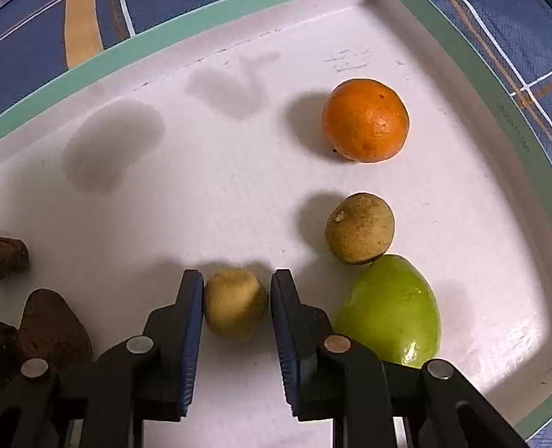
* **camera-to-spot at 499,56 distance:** 159 mm
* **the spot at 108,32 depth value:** 173 mm
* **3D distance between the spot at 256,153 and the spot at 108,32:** 131 mm
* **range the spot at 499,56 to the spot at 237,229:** 185 mm
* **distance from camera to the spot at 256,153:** 152 mm
